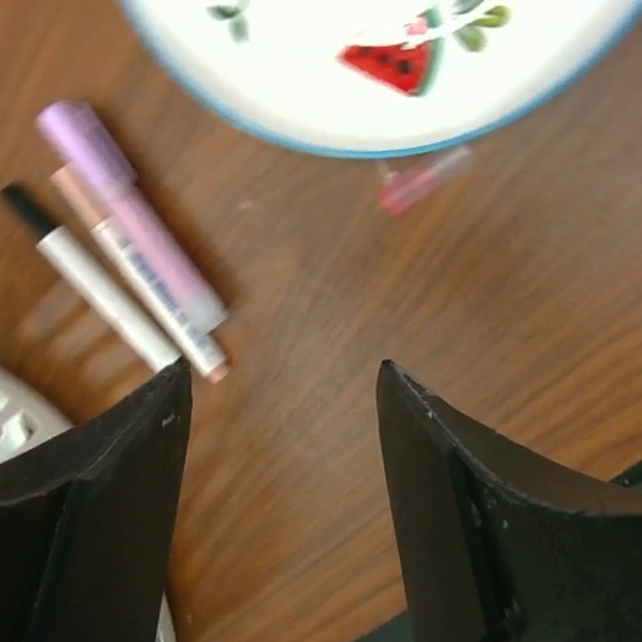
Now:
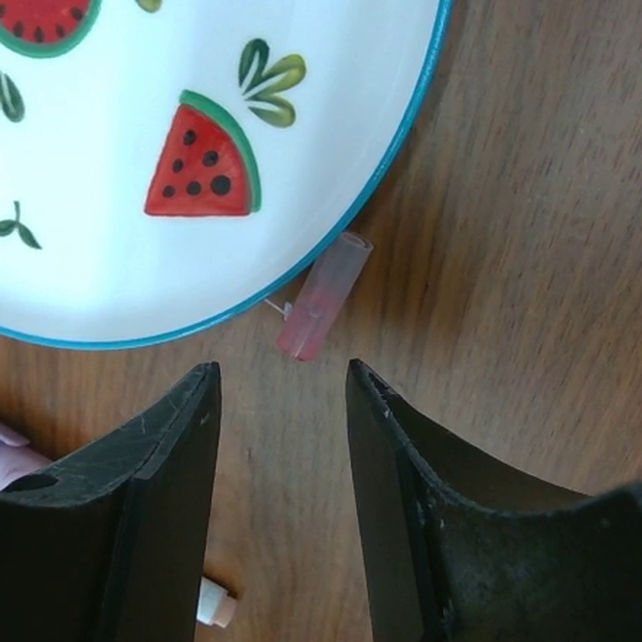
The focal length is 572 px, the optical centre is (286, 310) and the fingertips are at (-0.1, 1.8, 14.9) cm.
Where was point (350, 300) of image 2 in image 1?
[435, 191]
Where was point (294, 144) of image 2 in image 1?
[471, 66]
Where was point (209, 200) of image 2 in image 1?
[390, 72]
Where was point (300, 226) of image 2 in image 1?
[439, 123]
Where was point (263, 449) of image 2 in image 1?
[316, 264]
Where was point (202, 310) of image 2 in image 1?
[346, 143]
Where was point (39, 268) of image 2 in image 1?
[237, 56]
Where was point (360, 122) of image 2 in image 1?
[520, 72]
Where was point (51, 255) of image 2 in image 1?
[252, 51]
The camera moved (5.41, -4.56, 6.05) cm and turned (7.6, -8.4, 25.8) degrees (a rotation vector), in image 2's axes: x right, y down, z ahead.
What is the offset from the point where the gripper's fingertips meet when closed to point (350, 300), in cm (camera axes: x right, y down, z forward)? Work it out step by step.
Same point in image 1: (435, 191)
Lens distortion: small
With the camera's turn undone = (435, 191) rotated by (-7.6, 8.4, -25.8) degrees = (468, 191)
Parallax in x = 468 - 350 = 118 px
Pixels from centre = 468 - 286 = 182 px
Depth = (focal length * move right - pixels from centre * move ahead) / parallax = (572 * 5.41 - 182 * 6.05) / 118 = (3094.52 - 1101.1) / 118 = 1993.42 / 118 = 16.9 cm
Right of the camera = (x - centre x) * depth / focal length = (350 - 286) * 16.9 / 572 = 1.9 cm
Down from the camera = (y - centre y) * depth / focal length = (300 - 310) * 16.9 / 572 = -0.3 cm
From the fingertips = (right, down, depth) - fingertips = (1.9, -0.3, 16.9) - (-0.1, 1.8, 14.9) = (2.0, -2.1, 2.0) cm
Between the fingers? no
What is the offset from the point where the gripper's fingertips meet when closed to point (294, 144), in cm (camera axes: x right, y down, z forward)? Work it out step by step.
Same point in image 1: (471, 66)
Lens distortion: small
With the camera's turn undone = (471, 66) rotated by (-7.6, 8.4, -25.8) degrees = (443, 68)
Parallax in x = 443 - 294 = 149 px
Pixels from centre = 443 - 286 = 157 px
Depth = (focal length * move right - pixels from centre * move ahead) / parallax = (572 * 5.41 - 157 * 6.05) / 149 = (3094.52 - 949.85) / 149 = 2144.67 / 149 = 14.4 cm
Right of the camera = (x - centre x) * depth / focal length = (294 - 286) * 14.4 / 572 = 0.2 cm
Down from the camera = (y - centre y) * depth / focal length = (144 - 310) * 14.4 / 572 = -4.2 cm
From the fingertips = (right, down, depth) - fingertips = (0.2, -4.2, 14.4) - (-0.1, 1.8, 14.9) = (0.3, -6.0, -0.5) cm
Between the fingers? no
